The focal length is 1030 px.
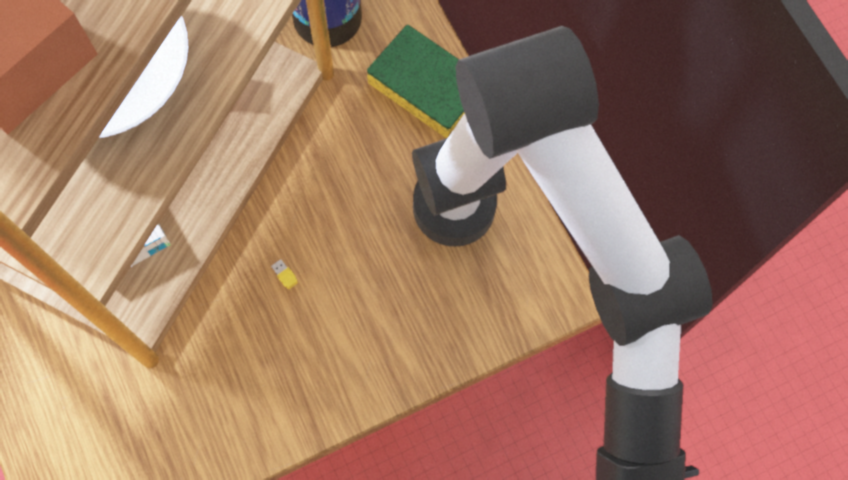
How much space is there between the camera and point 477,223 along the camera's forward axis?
1.01 metres

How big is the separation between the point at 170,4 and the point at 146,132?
0.608 ft

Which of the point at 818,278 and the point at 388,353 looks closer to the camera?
the point at 388,353

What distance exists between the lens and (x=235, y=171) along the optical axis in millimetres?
1048

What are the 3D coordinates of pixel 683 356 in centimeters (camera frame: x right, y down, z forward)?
(43.4, 19.5, 171.6)

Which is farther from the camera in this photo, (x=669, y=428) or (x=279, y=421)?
(x=279, y=421)

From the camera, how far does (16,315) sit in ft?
3.33

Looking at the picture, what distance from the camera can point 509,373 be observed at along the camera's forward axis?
1703 mm

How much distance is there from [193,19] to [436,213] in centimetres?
27.7

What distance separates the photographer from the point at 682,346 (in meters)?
1.72

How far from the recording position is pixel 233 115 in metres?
1.07

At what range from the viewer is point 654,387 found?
0.77m

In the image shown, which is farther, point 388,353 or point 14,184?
point 388,353

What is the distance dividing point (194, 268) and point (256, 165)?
123 millimetres

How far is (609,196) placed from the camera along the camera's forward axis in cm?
68.5

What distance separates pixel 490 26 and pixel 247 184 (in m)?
0.73

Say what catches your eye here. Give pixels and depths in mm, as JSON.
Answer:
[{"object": "USB stick", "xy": [284, 274], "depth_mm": 1022}]

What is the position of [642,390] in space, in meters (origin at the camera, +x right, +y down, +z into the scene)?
(0.163, 0.113, 0.768)
